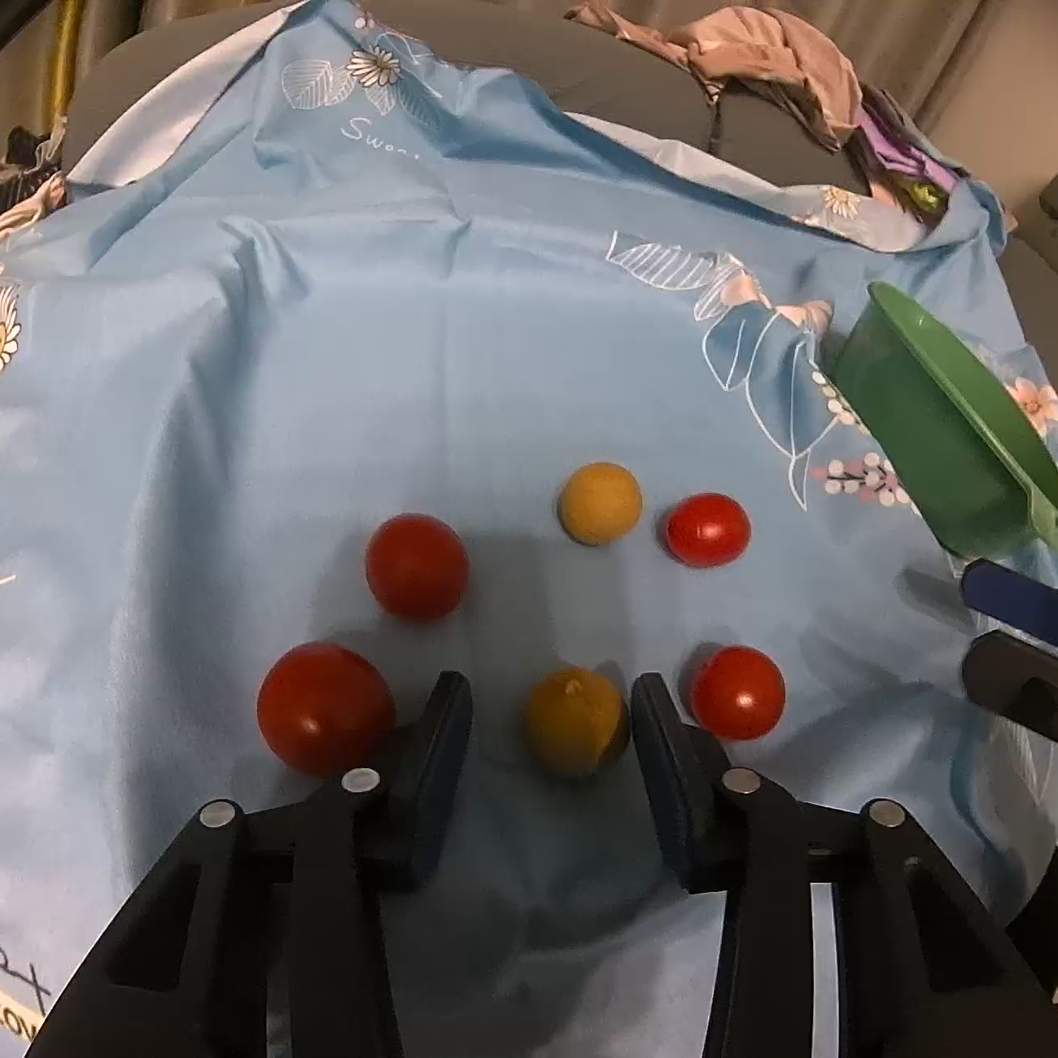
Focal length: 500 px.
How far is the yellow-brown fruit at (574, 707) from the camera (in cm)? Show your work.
True span ≈ 2.7 cm
Edges: (574, 666), (574, 779)
Span in pixels = 779 - 666 = 113 px
Depth = focal length * true span / span in pixels = 500 * 2.7 / 113 = 11.9 cm
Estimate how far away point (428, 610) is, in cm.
12.3
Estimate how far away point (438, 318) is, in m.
0.21
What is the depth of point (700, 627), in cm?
15.7
